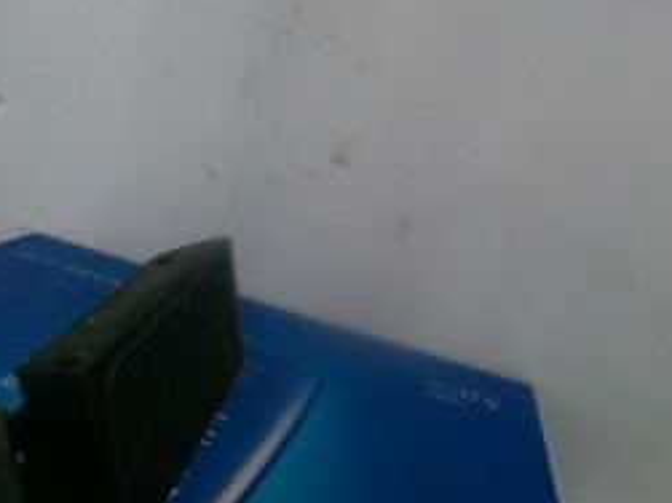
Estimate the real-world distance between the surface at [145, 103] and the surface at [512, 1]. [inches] 6.4
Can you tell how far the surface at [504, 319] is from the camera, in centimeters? 26.2
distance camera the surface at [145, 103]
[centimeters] 26.8
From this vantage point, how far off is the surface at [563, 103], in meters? 0.231
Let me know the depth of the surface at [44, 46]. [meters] 0.270
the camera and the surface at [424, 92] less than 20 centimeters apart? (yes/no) no
